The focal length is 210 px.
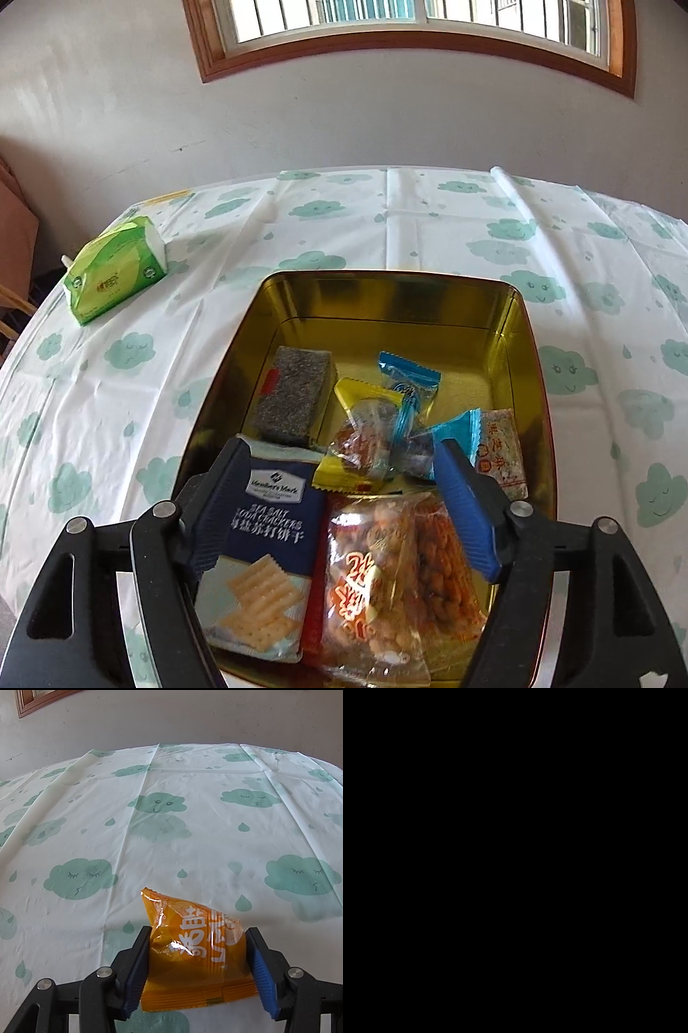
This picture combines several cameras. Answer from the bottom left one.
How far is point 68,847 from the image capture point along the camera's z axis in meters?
0.196

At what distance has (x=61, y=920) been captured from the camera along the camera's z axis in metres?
0.139

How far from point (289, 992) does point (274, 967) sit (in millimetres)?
12

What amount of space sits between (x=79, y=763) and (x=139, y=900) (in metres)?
0.345

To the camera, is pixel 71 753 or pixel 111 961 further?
pixel 71 753

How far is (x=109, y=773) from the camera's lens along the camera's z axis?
0.316 metres

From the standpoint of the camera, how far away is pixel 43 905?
14.9 centimetres

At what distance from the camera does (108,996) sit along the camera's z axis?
6.2 centimetres

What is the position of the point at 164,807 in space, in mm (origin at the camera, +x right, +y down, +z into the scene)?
(-8, -59, 226)

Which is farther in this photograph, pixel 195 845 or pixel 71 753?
pixel 71 753

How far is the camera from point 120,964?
0.251 feet

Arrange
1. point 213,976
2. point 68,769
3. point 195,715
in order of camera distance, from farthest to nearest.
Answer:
point 195,715, point 68,769, point 213,976

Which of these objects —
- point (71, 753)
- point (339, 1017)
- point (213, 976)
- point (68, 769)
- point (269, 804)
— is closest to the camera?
point (339, 1017)

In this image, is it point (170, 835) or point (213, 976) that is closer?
point (213, 976)

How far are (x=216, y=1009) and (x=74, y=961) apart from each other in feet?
0.303

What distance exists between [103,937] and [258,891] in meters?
0.112

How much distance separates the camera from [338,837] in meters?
0.175

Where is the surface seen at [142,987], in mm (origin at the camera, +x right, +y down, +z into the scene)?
(-14, 54, 80)

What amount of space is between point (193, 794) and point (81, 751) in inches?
42.68

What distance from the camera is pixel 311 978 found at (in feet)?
0.189

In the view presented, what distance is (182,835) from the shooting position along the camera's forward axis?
0.189 metres

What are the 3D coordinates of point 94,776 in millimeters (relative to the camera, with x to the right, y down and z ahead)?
(-130, -139, 315)

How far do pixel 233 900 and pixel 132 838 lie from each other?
0.106m
